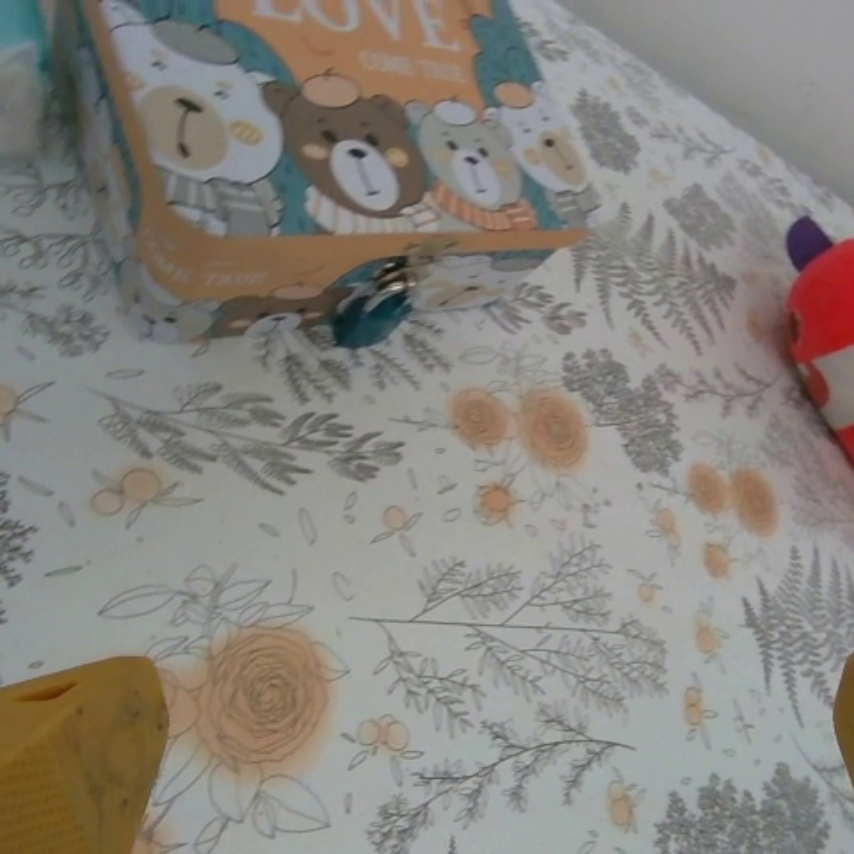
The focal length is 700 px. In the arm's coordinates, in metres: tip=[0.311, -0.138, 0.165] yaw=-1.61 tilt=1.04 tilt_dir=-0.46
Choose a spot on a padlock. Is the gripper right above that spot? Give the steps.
Padlock: pixel (369, 308)
Spot straight below the gripper: (209, 736)
Error right in the picture ≈ 0.026 m
Error up in the picture ≈ 0.147 m
Picture right, in the arm's axes = (cos(yaw), sin(yaw)) = (cos(-1.61), sin(-1.61)) = (-0.039, -0.999)
Picture up, in the arm's axes = (-sin(yaw), cos(yaw)) = (0.999, -0.039)
Move = error right * picture right + error up * picture up = 0.026 * (-0.039, -0.999) + 0.147 * (0.999, -0.039) = (0.146, -0.032) m
New position = tip + move = (0.311, -0.138) + (0.146, -0.032) = (0.457, -0.170) m
Distance to move = sqrt(0.146^2 + (-0.032)^2) = 0.149 m
Lined up (within 0.02 m)? 0.149 >= 0.02, so no
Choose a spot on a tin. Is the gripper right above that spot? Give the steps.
Tin: pixel (315, 145)
Spot straight below the gripper: (209, 736)
Error right in the picture ≈ -0.014 m (measured parallel to the ground, though from here the point appears right of the landing spot)
Error up in the picture ≈ 0.165 m
Picture right, in the arm's axes = (cos(yaw), sin(yaw)) = (cos(-1.61), sin(-1.61)) = (-0.039, -0.999)
Picture up, in the arm's axes = (-sin(yaw), cos(yaw)) = (0.999, -0.039)
Move = error right * picture right + error up * picture up = -0.014 * (-0.039, -0.999) + 0.165 * (0.999, -0.039) = (0.165, 0.008) m
New position = tip + move = (0.311, -0.138) + (0.165, 0.008) = (0.476, -0.130) m
Distance to move = sqrt(0.165^2 + 0.008^2) = 0.165 m
Lined up (within 0.02 m)? 0.165 >= 0.02, so no
